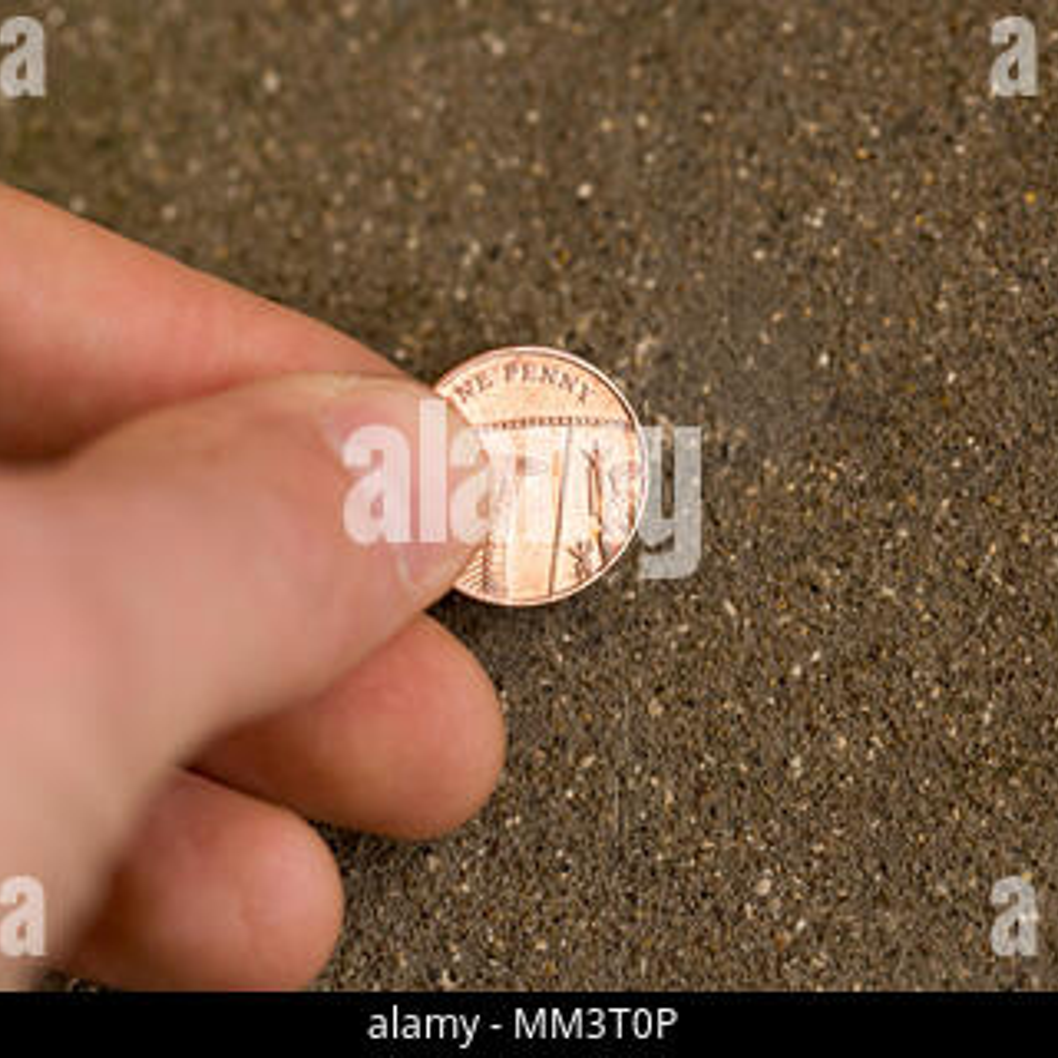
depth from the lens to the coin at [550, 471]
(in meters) about 0.170 meters
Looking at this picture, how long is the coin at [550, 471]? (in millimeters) about 20 millimeters
